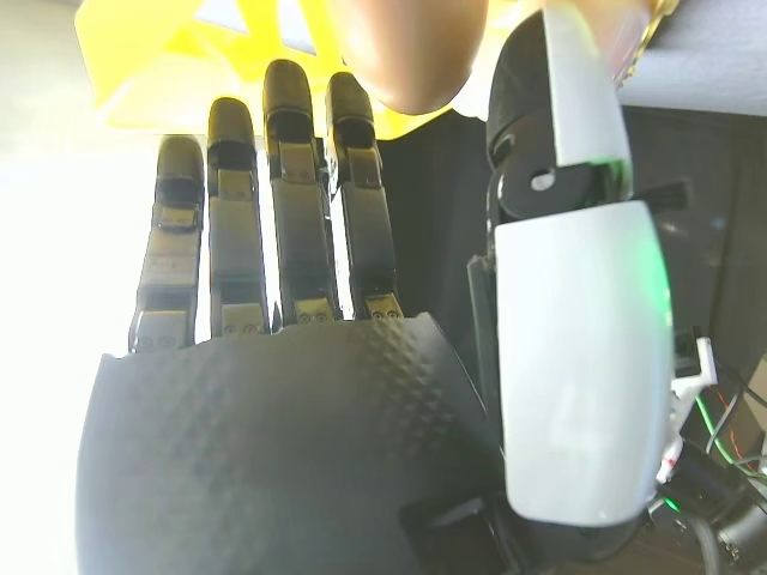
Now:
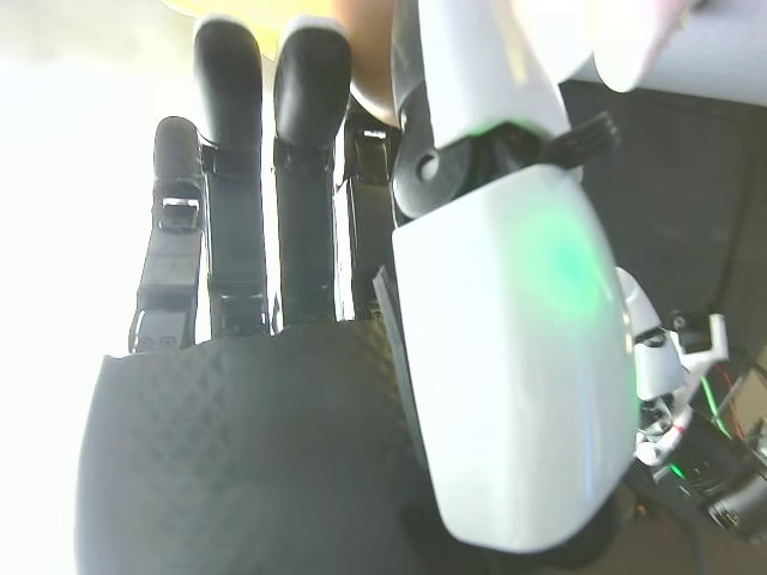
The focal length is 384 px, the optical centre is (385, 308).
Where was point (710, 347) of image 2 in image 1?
[699, 372]
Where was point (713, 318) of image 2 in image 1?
[700, 341]
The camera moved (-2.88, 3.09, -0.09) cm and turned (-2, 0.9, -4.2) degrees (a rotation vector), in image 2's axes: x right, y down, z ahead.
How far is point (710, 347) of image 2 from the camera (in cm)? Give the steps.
Same point in image 1: (699, 372)
Lens distortion: too large to triangulate
Estimated depth ≈ 36.1 cm
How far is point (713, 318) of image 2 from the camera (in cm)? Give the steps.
Same point in image 1: (700, 341)
Lens distortion: too large to triangulate
Estimated depth ≈ 36.4 cm
